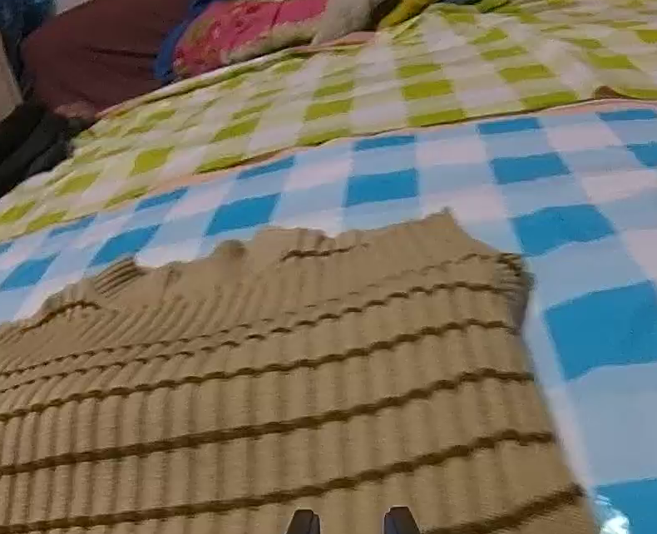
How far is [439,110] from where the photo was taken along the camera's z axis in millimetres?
600

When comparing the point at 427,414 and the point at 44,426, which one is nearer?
the point at 427,414

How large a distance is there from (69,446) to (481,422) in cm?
16.2

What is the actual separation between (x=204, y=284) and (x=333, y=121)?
31.7cm

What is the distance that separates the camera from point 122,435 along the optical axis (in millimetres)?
225

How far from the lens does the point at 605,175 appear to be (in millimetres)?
402

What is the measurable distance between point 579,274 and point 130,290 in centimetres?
28.1

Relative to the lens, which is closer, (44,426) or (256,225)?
(44,426)

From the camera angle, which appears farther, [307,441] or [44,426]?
[44,426]

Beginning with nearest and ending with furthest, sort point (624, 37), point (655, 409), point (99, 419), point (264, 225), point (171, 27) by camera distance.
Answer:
point (655, 409)
point (99, 419)
point (264, 225)
point (624, 37)
point (171, 27)

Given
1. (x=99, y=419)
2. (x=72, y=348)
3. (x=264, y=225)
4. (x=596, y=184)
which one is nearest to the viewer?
(x=99, y=419)

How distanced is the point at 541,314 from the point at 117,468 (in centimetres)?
19.5

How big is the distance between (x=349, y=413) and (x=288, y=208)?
28.0cm

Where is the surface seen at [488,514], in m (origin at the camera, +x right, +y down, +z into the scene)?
(0.046, 0.070, 0.164)

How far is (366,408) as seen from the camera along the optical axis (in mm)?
214

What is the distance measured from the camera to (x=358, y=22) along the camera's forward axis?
1606mm

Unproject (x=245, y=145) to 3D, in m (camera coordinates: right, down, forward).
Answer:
(-0.088, -0.132, 0.655)

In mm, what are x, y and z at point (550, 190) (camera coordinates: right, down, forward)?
(147, -55, 397)

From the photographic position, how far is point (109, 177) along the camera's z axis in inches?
28.54

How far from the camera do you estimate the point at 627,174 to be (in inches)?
15.63

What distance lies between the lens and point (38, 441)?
23.6 centimetres

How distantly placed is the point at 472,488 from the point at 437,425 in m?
0.029

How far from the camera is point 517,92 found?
600 mm
